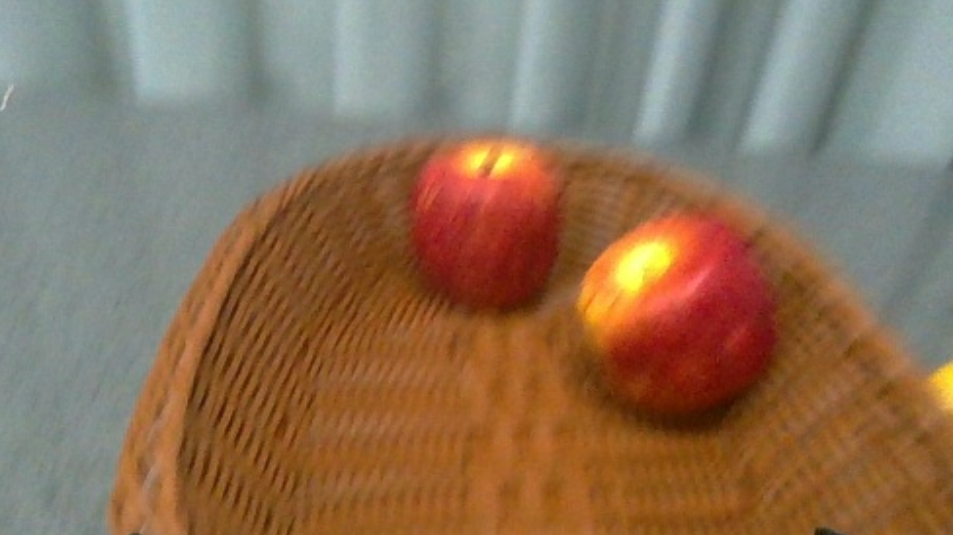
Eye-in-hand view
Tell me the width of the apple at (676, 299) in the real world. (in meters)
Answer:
Roughly 0.063 meters.
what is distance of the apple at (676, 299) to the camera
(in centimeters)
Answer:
Depth: 26.3 centimeters.
